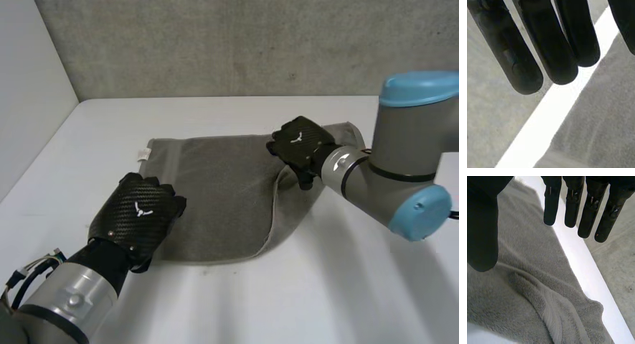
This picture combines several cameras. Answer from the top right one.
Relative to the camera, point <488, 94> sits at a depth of 0.77 m.
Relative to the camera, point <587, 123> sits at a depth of 0.47 m.
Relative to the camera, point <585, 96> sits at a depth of 0.55 m.
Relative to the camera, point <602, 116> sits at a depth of 0.44 m.
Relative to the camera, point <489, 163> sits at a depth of 0.77 m.
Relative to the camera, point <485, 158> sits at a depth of 0.77 m.
